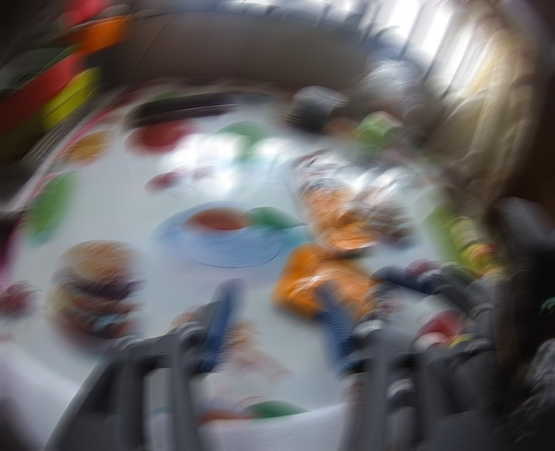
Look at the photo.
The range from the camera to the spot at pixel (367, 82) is fifteen inches.
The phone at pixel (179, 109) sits eleven inches from the camera.
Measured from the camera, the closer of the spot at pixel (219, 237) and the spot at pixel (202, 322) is the spot at pixel (202, 322).
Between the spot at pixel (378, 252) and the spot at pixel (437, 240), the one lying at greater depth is the spot at pixel (437, 240).
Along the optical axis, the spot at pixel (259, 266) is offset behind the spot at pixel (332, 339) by three inches.
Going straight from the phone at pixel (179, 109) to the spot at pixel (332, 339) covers fourteen inches.
